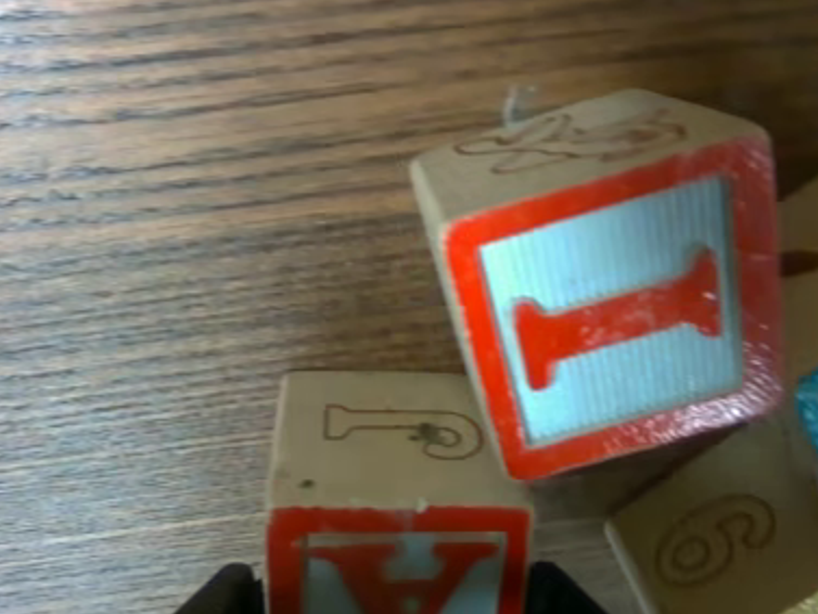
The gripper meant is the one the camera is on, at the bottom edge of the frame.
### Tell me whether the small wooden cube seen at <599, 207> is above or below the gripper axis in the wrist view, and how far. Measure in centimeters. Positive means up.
5.6

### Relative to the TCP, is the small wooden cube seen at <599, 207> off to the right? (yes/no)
yes

